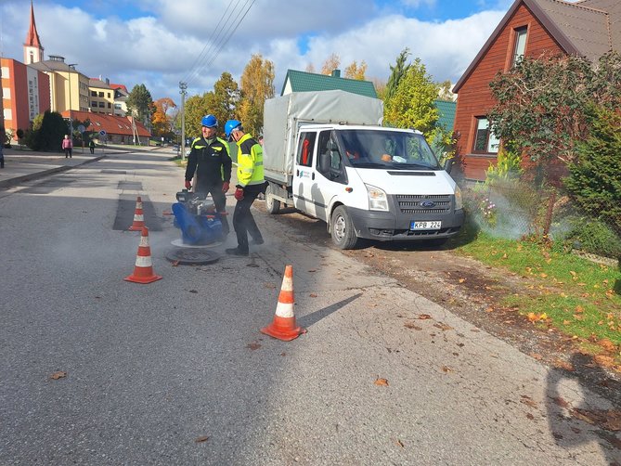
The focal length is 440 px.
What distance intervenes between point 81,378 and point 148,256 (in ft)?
7.97

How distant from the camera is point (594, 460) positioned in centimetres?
265

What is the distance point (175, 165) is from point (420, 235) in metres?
30.5

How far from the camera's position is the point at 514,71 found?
34.3 ft

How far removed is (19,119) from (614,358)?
65803 millimetres

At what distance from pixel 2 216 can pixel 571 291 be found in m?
10.5

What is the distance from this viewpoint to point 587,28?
1781 centimetres

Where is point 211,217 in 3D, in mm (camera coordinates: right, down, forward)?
(-1643, -254, 7225)

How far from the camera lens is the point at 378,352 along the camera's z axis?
3928 mm

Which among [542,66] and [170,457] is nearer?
[170,457]

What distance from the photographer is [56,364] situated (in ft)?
11.0

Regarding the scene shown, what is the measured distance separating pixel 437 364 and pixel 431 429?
0.99 meters

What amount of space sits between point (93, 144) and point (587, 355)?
1919 inches

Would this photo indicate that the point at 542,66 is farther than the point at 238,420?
Yes

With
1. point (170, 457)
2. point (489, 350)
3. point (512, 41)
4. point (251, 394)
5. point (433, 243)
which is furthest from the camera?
point (512, 41)

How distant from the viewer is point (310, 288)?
5641 mm

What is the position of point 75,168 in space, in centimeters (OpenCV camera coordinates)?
(-1338, -368, 2488)

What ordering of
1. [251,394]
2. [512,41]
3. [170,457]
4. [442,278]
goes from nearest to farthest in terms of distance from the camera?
[170,457], [251,394], [442,278], [512,41]

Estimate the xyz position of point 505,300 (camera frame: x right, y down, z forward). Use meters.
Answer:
(2.49, 0.86, 5.58)

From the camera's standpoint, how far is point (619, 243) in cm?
671

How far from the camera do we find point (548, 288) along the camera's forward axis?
6113 millimetres

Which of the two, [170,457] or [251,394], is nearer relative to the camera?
[170,457]

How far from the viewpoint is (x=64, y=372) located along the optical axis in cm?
323
